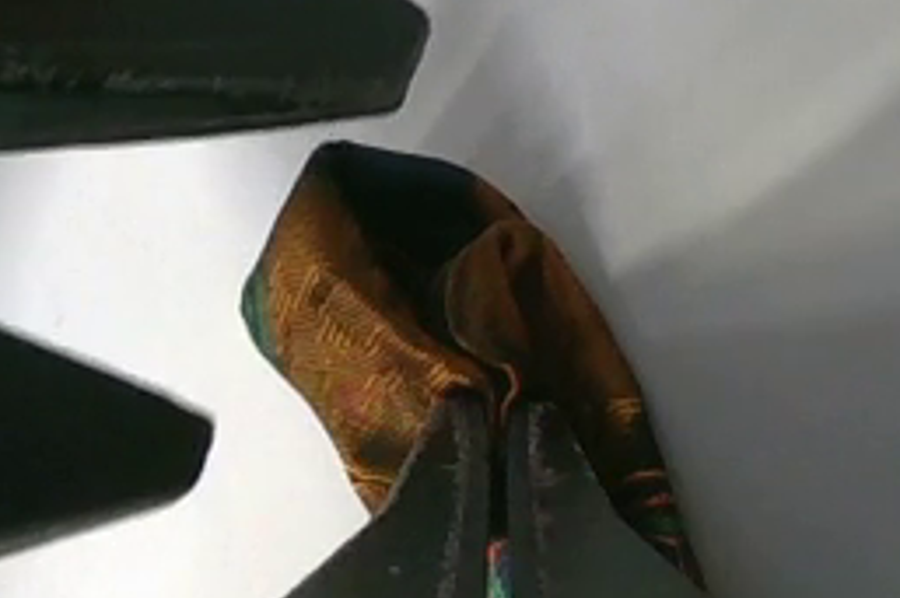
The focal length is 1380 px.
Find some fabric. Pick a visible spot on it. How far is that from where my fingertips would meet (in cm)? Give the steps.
Where the fingertips would meet: pixel (505, 426), depth ≈ 14.9 cm
Fabric: pixel (404, 288), depth ≈ 15.3 cm
Forward = object depth - fingertip depth = 15.3 - 14.9 = 0.4 cm
Right of the fingertips ≈ -1.1 cm
Down from the fingertips ≈ -1.5 cm
Distance = sqrt(forward^2 + right^2 + down^2) = sqrt(0.4^2 + (-1.1)^2 + (-1.5)^2) = 1.9 cm
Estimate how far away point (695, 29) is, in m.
0.14
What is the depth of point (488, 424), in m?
0.14
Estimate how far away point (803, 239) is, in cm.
13.2
